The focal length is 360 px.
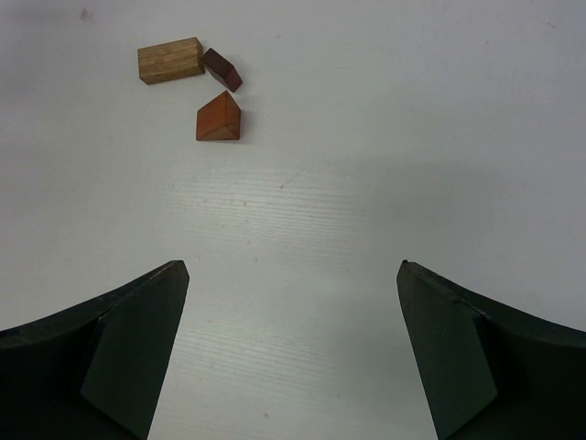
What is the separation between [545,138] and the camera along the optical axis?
291mm

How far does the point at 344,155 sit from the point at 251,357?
190mm

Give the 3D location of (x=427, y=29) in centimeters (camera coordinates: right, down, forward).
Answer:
(12.0, -16.5, 31.3)

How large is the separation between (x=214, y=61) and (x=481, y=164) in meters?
0.239

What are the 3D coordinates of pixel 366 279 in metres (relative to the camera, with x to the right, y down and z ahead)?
(0.064, 0.050, 0.300)

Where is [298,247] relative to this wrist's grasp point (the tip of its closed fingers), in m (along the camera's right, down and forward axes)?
(0.008, 0.004, 0.161)

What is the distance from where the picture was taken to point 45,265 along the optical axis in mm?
341

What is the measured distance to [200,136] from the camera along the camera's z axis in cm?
32.2

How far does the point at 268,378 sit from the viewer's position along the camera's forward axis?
0.994 ft

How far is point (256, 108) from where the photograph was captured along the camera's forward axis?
0.328 metres

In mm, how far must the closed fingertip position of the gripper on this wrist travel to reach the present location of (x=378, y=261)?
169

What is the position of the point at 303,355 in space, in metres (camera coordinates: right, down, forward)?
(0.011, 0.114, 0.301)

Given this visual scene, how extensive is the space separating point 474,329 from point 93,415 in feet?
0.297

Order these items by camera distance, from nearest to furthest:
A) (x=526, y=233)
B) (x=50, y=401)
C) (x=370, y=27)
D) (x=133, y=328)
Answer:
(x=50, y=401), (x=133, y=328), (x=526, y=233), (x=370, y=27)

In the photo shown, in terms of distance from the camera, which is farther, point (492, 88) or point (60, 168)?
point (60, 168)

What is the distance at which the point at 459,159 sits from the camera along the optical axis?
299mm

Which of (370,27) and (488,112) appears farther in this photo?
(370,27)

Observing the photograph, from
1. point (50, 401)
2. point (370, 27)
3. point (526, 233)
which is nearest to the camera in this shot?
point (50, 401)

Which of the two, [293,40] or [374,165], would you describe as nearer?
[374,165]

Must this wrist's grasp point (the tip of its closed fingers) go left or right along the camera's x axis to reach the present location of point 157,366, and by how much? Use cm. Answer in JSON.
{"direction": "left", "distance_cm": 4.4}

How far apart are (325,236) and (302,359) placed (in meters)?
0.105

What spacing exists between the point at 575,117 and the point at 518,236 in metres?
0.107

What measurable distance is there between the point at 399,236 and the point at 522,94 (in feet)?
0.510

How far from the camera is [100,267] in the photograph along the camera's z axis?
0.333 m

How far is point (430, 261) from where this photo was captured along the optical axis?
294 millimetres

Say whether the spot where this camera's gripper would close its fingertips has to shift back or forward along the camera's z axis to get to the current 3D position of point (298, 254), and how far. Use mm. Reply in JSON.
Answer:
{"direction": "forward", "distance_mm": 161}

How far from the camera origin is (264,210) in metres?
0.317
